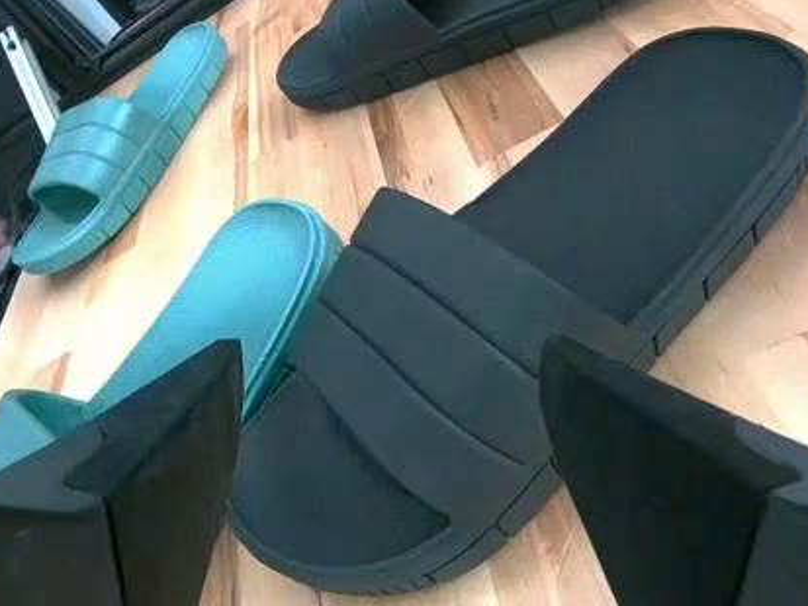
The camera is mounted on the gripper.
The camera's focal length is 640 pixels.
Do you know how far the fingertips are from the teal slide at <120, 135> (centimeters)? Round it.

About 40 centimetres

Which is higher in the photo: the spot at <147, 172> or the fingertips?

The spot at <147, 172>

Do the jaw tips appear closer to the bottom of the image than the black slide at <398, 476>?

No

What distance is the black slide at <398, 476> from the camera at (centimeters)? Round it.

About 17 centimetres

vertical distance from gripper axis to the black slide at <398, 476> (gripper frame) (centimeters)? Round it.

Down by 6 centimetres

